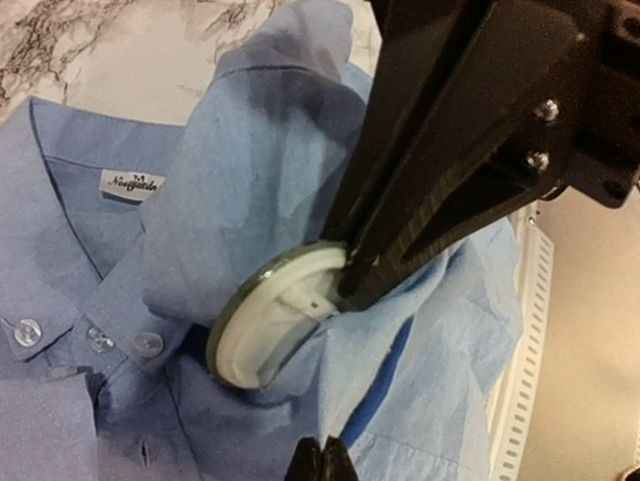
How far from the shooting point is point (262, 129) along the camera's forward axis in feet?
0.373

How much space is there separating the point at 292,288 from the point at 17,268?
0.138m

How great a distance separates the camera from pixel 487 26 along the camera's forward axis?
74 millimetres

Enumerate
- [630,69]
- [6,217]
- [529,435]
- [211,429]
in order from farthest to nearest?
[529,435], [6,217], [211,429], [630,69]

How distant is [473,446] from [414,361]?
76 millimetres

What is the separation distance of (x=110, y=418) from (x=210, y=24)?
23.9cm

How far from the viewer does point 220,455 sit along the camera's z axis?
104 mm

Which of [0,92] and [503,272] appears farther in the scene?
[503,272]

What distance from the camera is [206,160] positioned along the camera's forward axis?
0.353 ft

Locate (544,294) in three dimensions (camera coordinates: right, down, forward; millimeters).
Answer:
(224, 54, 379)

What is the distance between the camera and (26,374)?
13.6cm

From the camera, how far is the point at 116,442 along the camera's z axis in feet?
0.342

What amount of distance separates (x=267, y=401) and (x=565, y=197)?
1.576 feet

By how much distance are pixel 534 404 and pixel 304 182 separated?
1.121 ft

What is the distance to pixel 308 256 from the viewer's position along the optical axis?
8.1cm

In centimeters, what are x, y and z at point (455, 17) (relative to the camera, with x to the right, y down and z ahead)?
(2.9, -4.8, 8.0)

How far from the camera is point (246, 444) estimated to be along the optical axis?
0.103 m

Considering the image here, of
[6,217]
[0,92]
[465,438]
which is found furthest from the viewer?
[465,438]

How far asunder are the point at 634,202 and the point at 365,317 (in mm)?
770

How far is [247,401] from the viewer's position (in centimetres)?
11.2

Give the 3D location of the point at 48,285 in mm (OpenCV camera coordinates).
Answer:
(-114, 19, 151)

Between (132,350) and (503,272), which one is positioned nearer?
(132,350)

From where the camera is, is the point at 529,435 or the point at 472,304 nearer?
the point at 472,304
